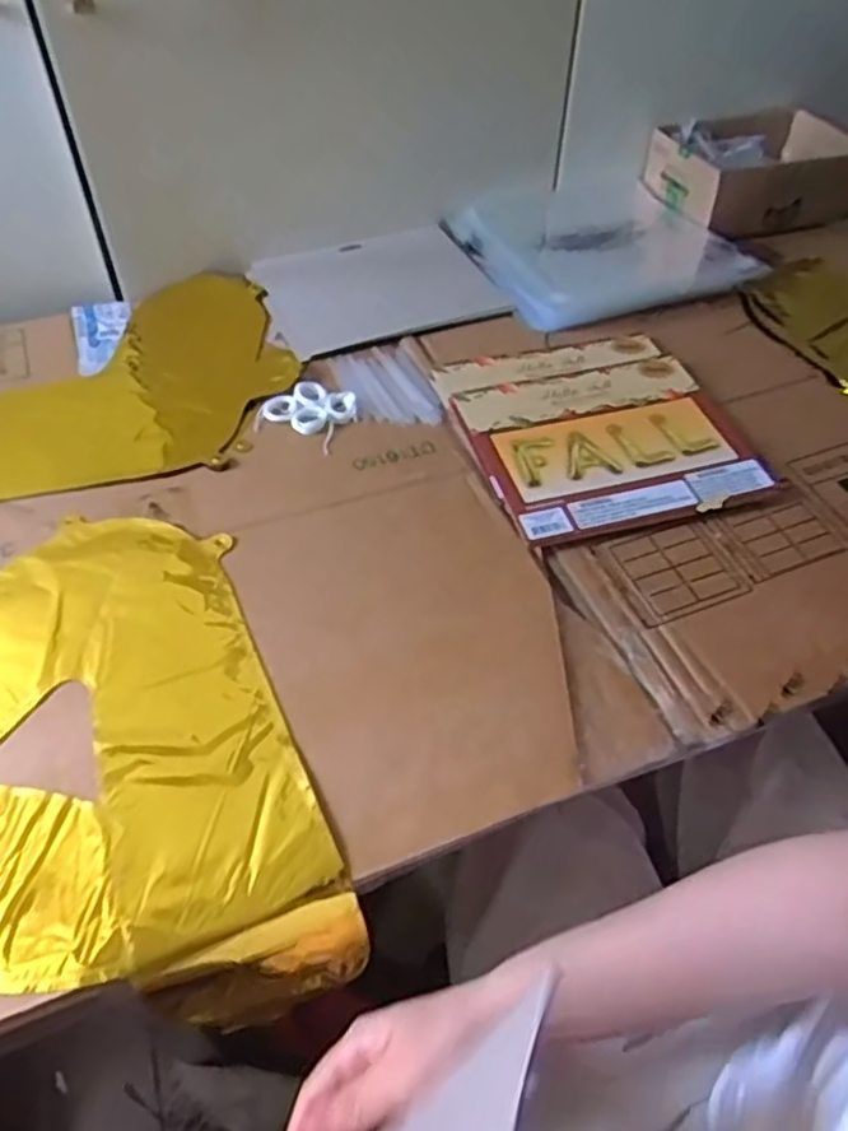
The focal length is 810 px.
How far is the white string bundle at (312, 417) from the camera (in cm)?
62.6
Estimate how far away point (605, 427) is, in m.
0.613
